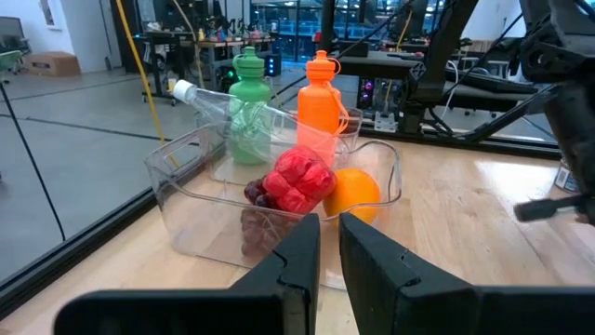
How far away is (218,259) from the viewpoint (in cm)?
32.9

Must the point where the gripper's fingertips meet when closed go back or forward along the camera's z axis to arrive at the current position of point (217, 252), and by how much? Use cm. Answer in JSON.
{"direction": "forward", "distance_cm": 21.4}

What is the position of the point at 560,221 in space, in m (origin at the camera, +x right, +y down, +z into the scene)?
(0.381, 0.074, 0.436)

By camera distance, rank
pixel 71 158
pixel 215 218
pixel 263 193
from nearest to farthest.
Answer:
pixel 215 218, pixel 263 193, pixel 71 158

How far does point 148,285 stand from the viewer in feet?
0.973

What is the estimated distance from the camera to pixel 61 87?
15.814 feet

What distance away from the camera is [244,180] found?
0.499 metres

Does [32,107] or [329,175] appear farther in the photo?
[32,107]

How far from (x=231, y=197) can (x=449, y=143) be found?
540 millimetres

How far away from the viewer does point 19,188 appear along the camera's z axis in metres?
2.138

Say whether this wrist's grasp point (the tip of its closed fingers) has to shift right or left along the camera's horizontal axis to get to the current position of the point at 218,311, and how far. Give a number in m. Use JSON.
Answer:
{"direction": "left", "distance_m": 0.020}

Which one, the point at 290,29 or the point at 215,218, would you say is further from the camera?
the point at 290,29

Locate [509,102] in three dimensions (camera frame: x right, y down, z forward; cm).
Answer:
(71.4, -23.0, 101.3)

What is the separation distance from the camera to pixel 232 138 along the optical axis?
1.565 ft

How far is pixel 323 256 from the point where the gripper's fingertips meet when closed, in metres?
0.248

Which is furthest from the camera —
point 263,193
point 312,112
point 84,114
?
point 84,114

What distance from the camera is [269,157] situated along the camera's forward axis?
47.8cm

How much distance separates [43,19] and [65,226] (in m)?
5.400

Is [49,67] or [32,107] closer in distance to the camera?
[32,107]

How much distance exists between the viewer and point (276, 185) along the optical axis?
31.5 centimetres

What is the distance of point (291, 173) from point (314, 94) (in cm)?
22.6

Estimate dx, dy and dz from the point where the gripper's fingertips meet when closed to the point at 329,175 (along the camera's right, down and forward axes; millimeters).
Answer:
(22, -14, 215)

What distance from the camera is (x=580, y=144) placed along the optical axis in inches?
12.52

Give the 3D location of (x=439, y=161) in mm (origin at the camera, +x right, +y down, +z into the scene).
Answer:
(293, -19, 631)

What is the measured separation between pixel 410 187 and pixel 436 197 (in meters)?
0.046

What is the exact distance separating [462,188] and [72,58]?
6.720m

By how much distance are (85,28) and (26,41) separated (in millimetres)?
986
